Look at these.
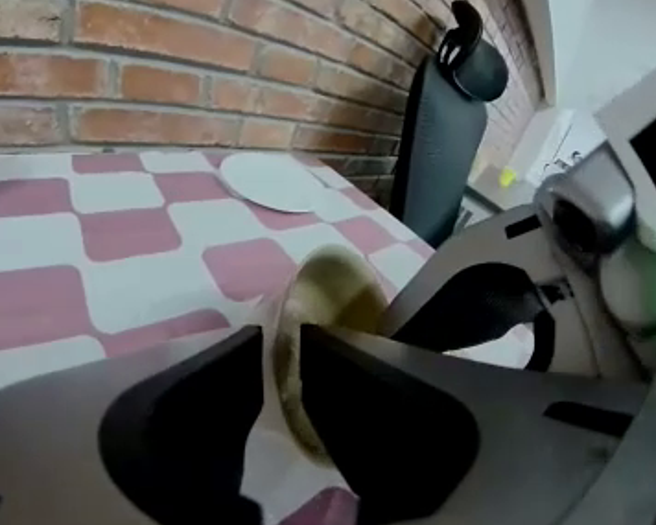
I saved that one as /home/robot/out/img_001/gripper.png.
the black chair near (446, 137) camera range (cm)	58
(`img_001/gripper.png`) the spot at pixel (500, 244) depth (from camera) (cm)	12
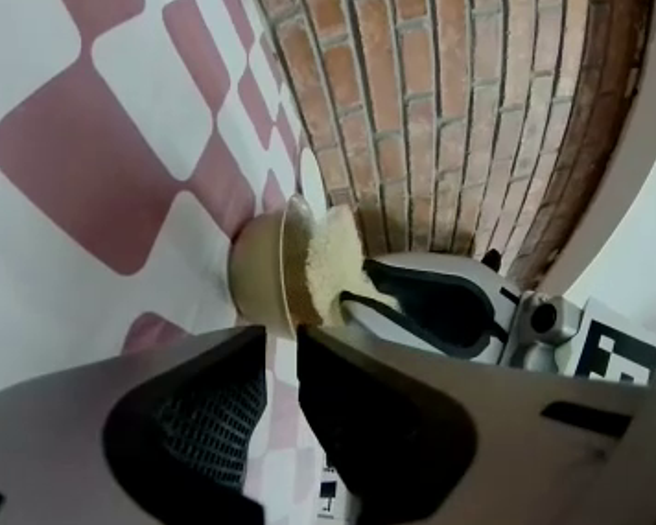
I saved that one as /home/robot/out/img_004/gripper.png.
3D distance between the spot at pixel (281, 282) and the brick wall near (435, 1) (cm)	44
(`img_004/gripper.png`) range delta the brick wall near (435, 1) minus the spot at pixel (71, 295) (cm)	20
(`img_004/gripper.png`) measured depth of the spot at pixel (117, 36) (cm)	8
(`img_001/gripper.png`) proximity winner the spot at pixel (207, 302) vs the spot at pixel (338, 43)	spot at pixel (207, 302)
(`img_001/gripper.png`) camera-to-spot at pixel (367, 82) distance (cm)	50
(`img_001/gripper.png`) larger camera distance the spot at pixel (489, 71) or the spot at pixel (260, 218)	spot at pixel (489, 71)
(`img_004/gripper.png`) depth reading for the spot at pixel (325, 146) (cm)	51
